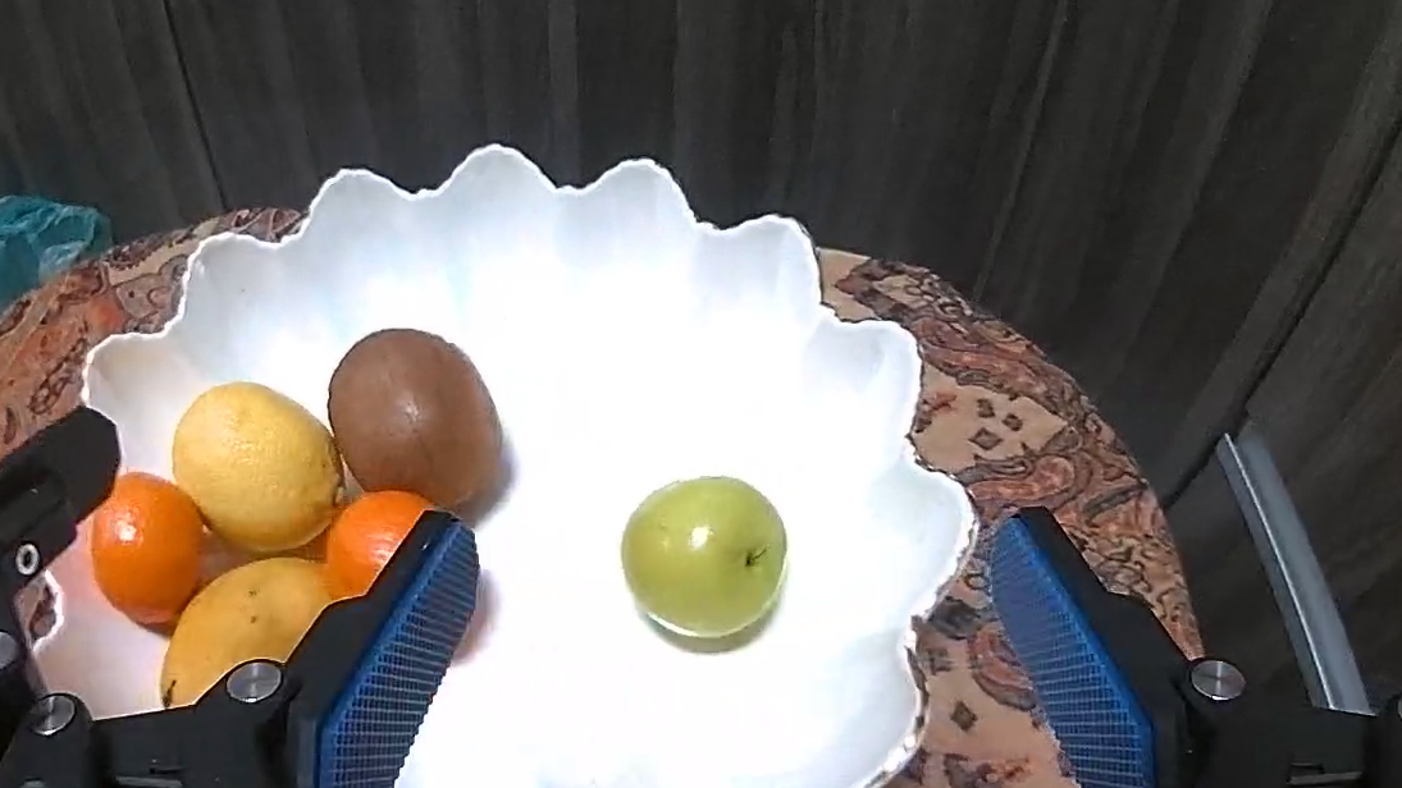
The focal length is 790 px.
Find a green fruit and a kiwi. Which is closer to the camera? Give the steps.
Green fruit: at (703, 545), depth ~ 20.5 cm
Kiwi: at (411, 407), depth ~ 23.1 cm
Compare the depths: 20.5 < 23.1
Closer to the camera: green fruit
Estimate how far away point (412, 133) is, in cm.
70.9
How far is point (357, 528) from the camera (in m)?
0.200
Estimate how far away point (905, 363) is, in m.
0.238
